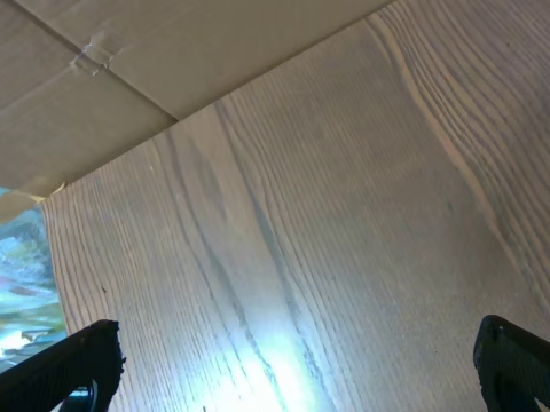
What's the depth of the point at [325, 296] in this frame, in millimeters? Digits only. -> 344
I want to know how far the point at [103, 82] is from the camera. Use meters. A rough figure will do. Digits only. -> 0.35
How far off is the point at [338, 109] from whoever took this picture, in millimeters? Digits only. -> 382
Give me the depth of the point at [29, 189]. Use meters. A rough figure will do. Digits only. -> 0.44
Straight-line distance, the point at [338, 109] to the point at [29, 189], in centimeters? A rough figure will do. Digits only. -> 37
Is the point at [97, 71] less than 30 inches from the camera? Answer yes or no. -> Yes.
